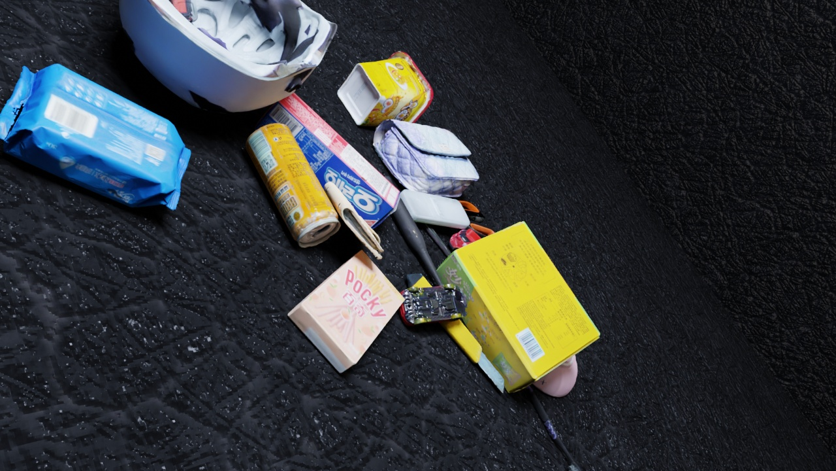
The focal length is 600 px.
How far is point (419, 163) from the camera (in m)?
0.993
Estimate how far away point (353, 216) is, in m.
0.733
